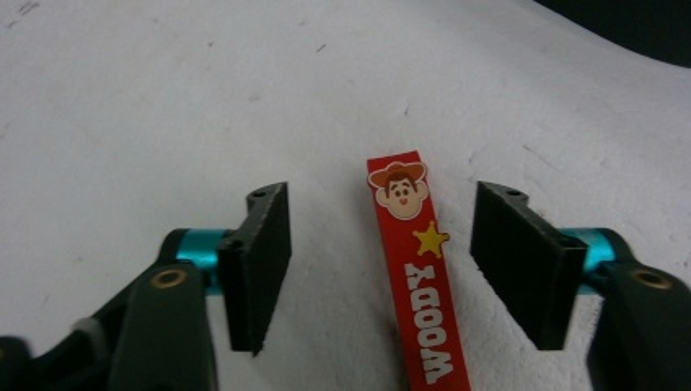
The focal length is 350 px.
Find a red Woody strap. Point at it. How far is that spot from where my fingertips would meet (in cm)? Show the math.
Where the fingertips would meet: pixel (372, 222), depth ~ 11.2 cm
Red Woody strap: pixel (413, 240), depth ~ 10.0 cm
Forward = object depth - fingertip depth = 10.0 - 11.2 = -1.2 cm
Right of the fingertips ~ 1.0 cm
Down from the fingertips ~ 0.4 cm
Straight-line distance = sqrt(forward**2 + right**2 + down**2) = sqrt((-1.2)**2 + 1.0**2 + 0.4**2) = 1.6 cm
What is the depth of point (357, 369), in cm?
10.2
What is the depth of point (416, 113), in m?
0.127
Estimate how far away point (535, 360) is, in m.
0.102
